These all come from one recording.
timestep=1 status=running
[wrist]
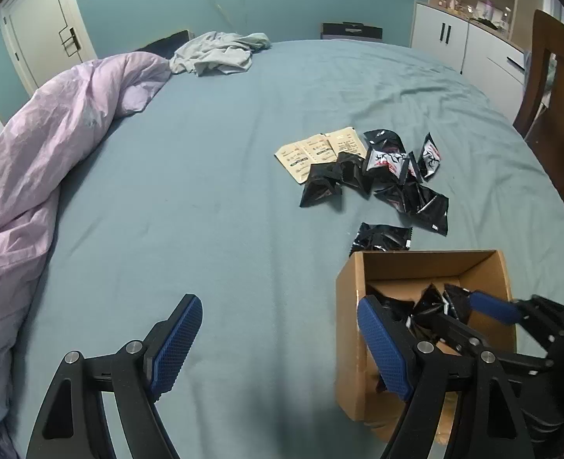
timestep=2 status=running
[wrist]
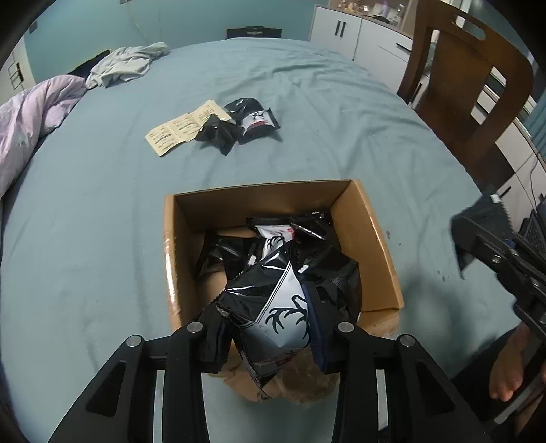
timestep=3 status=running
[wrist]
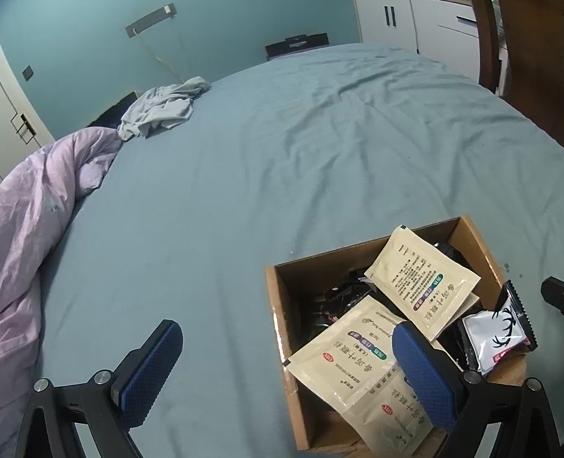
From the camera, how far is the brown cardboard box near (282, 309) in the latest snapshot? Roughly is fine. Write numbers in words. one hundred sixty-six millimetres
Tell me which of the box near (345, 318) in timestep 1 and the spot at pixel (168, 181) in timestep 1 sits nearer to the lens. the box near (345, 318) in timestep 1
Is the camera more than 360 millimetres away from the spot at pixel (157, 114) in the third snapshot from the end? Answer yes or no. yes
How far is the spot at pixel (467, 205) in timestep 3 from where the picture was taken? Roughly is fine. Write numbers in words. two hundred sixty-two millimetres
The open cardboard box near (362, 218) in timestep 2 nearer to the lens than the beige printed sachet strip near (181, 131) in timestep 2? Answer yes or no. yes
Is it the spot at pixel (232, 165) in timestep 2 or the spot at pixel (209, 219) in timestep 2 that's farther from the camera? the spot at pixel (232, 165) in timestep 2
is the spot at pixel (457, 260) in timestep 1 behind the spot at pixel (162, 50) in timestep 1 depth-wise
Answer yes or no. no
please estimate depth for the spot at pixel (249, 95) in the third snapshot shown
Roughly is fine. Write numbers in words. six hundred twenty-four millimetres
